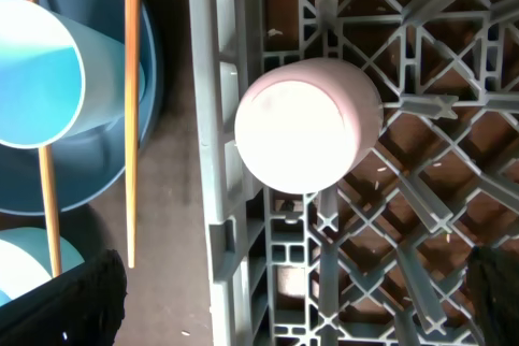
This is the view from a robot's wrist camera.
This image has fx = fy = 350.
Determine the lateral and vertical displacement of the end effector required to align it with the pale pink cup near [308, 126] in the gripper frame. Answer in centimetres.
right by 0.8 cm and up by 2.0 cm
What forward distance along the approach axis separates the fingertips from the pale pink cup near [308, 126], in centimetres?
around 6.5 cm
